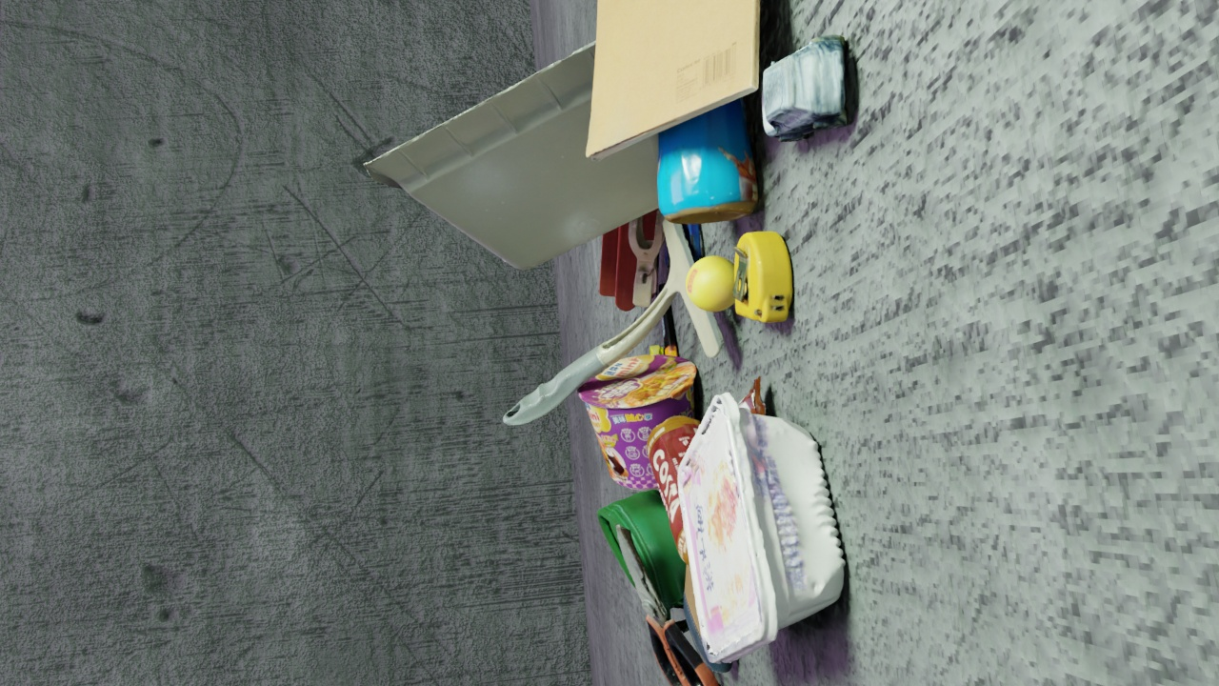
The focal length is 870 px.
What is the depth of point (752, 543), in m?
0.506
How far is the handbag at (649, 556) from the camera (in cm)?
87.0
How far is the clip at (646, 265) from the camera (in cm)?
87.9
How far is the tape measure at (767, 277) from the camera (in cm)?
54.2
